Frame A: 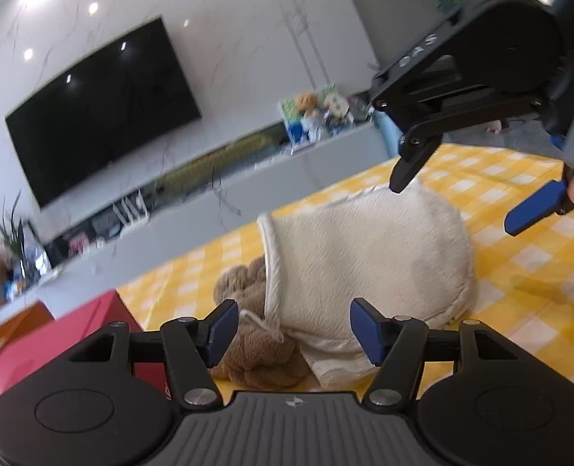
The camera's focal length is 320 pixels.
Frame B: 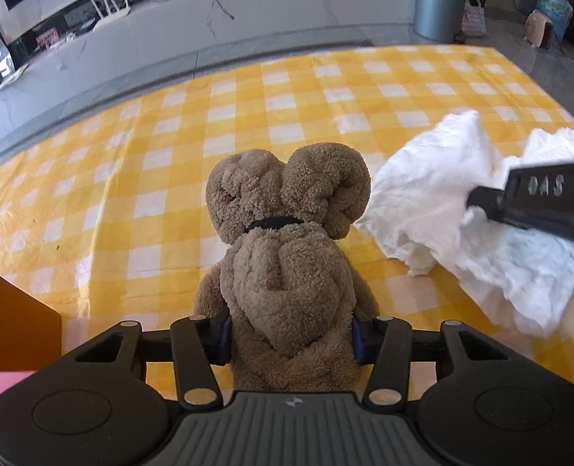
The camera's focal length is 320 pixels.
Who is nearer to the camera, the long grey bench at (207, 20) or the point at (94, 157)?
the point at (94, 157)
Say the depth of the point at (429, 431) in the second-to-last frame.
4.7 cm
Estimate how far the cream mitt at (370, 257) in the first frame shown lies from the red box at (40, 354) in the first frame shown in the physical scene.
19.6 cm
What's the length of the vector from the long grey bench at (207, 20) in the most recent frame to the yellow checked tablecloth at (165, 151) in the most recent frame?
132.4 cm
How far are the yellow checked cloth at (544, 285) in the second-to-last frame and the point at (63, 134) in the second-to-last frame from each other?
203.7 cm
